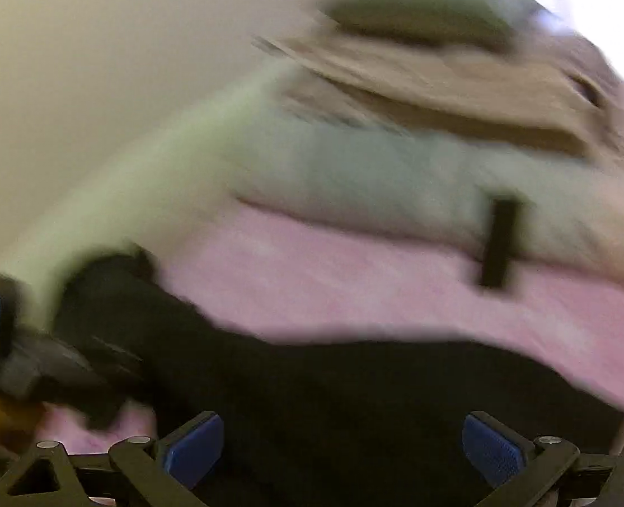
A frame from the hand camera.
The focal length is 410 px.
Quick one: depth of the spot at pixel (x=400, y=119)? Use centimetres. Use a full sentence.
The distance between the lens and the spot at pixel (x=400, y=119) is 71.6 centimeters.
how much deeper in the frame is the spot at pixel (x=216, y=305) than the spot at pixel (x=562, y=225)
Use centimetres. Use a full sentence.
Depth-wise, the spot at pixel (x=216, y=305) exceeds the spot at pixel (x=562, y=225) by 24.5 centimeters.
Is the spot at pixel (x=623, y=363) more in the foreground than the spot at pixel (x=19, y=212)? Return a boolean.
true
What's the depth of the spot at pixel (x=571, y=219) in this frame? Use centimetres. Use a full sentence.
The distance between the lens and the spot at pixel (x=571, y=219) is 49.5 centimeters.
How far is the spot at pixel (x=212, y=263) from me, looking through this camera? Use centimetres. Use a full sentence.
The distance from the camera to the spot at pixel (x=212, y=263) comes out to 87.4 centimeters.
Using depth, how far is the spot at pixel (x=623, y=363) from the spot at pixel (x=562, y=225)? Use centimetres. Use a full sentence.
The vector from the spot at pixel (x=623, y=363) to the spot at pixel (x=562, y=225) has a length of 22.0 centimeters.
